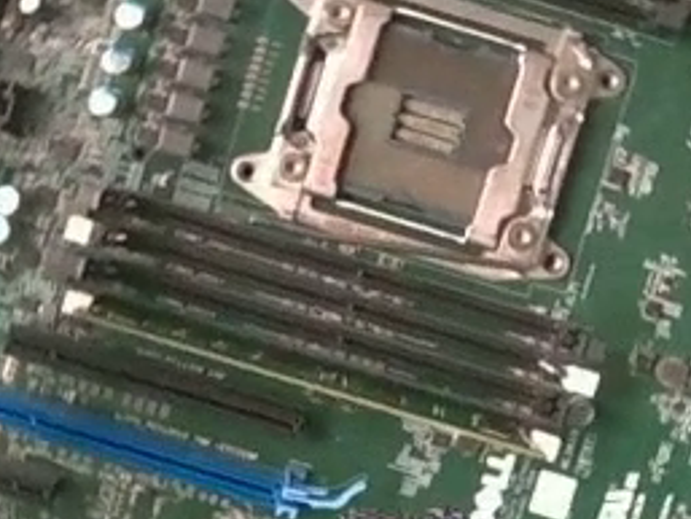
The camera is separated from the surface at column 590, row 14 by 12.2 inches.
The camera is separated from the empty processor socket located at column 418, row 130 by 12.3 inches.
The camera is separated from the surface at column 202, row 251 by 12.4 inches.
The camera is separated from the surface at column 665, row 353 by 12.6 inches.
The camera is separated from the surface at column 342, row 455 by 12.7 inches.
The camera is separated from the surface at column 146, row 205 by 12.3 inches.
